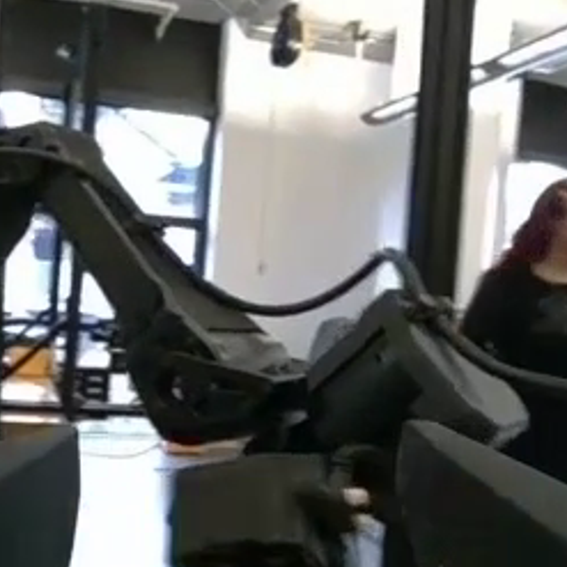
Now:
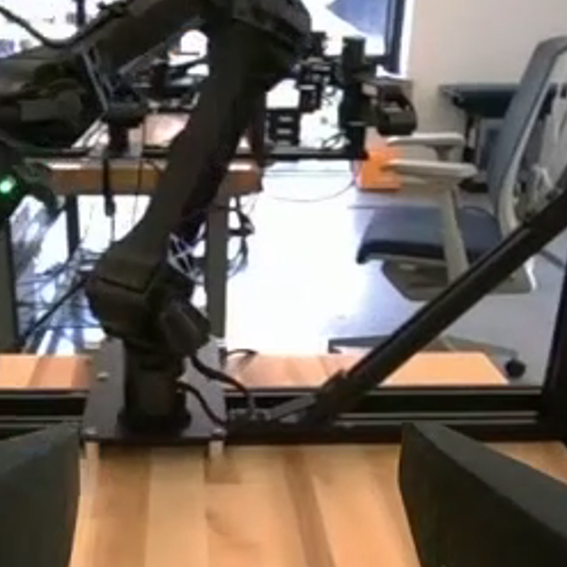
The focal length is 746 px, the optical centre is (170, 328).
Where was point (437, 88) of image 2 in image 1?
hidden
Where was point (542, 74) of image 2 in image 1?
hidden
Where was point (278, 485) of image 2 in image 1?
out of view
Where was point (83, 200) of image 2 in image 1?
out of view
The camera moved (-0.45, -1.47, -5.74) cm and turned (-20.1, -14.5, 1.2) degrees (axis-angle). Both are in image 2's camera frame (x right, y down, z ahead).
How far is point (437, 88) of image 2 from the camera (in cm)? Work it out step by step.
In image 1: hidden, so can't triangulate
Depth by eye ≈ 436.1 cm
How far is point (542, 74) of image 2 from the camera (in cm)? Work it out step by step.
In image 1: hidden, so can't triangulate
Depth by eye ≈ 218.6 cm
